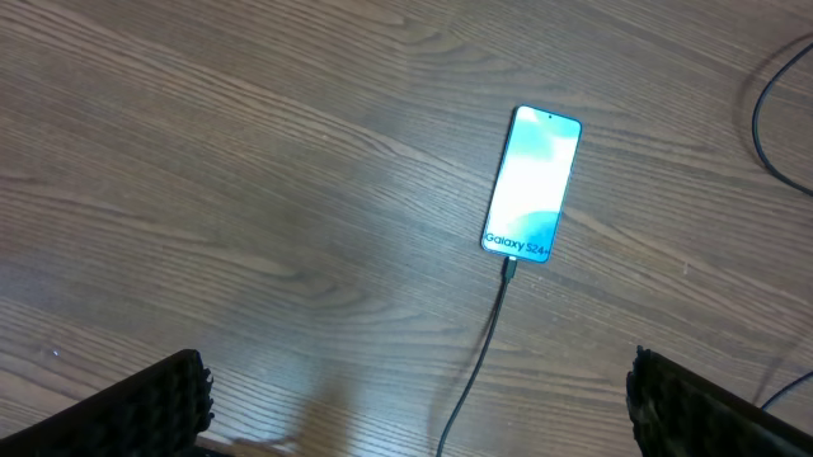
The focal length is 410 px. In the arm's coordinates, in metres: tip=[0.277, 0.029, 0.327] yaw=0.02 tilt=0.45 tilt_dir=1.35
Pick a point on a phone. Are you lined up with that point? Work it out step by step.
Phone: at (543, 133)
Going straight down, the gripper lands at: (369, 256)
Offset right in the image ≈ 0.180 m
Offset up in the image ≈ 0.129 m
Image right, in the arm's axes = (cos(yaw), sin(yaw)) = (cos(0.02), sin(0.02)) = (1.000, 0.020)
Image up, in the arm's axes = (-sin(yaw), cos(yaw)) = (-0.020, 1.000)
Move = offset right × image right + offset up × image up = 0.180 × (1.000, 0.020) + 0.129 × (-0.020, 1.000) = (0.177, 0.133) m
Target = tip + move = (0.277, 0.029) + (0.177, 0.133) = (0.454, 0.162) m
Length of the move = √(0.177² + 0.133²) = 0.221 m
Lined up (within 0.02 m)? 0.221 ≥ 0.02, so no
